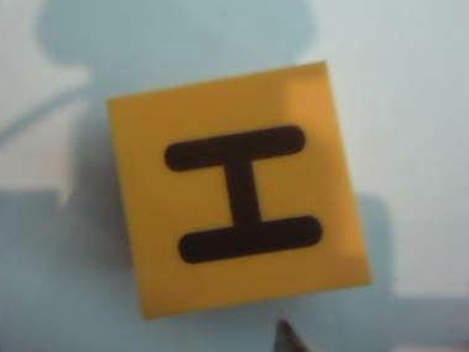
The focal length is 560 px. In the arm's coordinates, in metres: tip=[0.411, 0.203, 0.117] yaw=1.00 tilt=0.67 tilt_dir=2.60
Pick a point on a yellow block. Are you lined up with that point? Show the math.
Yellow block: at (240, 184)
Spot straight below the gripper: (148, 302)
Error right in the picture ≈ 0.019 m
Error up in the picture ≈ 0.025 m
Picture right, in the arm's axes = (cos(yaw), sin(yaw)) = (cos(1.00), sin(1.00)) = (0.540, 0.841)
Picture up, in the arm's axes = (-sin(yaw), cos(yaw)) = (-0.841, 0.540)
Move = error right × picture right + error up × picture up = 0.019 × (0.540, 0.841) + 0.025 × (-0.841, 0.540) = (-0.011, 0.029) m
Target = tip + move = (0.411, 0.203) + (-0.011, 0.029) = (0.400, 0.232) m
Length of the move = √((-0.011)² + 0.029²) = 0.031 m
Lined up (within 0.02 m)? 0.031 ≥ 0.02, so no
